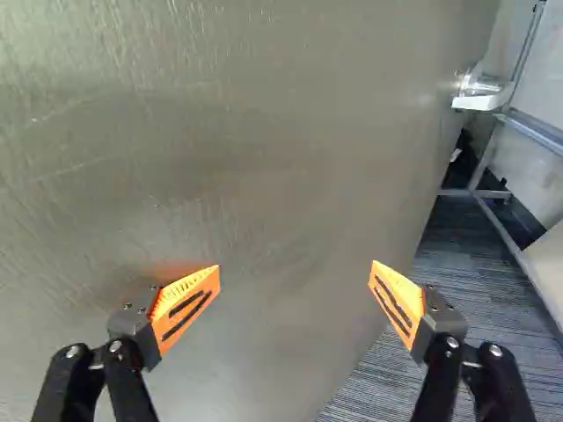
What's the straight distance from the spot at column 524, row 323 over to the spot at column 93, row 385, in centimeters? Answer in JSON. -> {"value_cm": 148.5}
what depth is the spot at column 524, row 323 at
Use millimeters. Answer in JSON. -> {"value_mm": 921}
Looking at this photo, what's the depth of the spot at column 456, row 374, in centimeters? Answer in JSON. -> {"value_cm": 8.9}
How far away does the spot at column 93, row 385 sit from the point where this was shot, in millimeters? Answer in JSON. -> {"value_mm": 95}
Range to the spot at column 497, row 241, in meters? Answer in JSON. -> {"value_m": 1.304}
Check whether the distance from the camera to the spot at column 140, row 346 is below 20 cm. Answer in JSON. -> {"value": true}
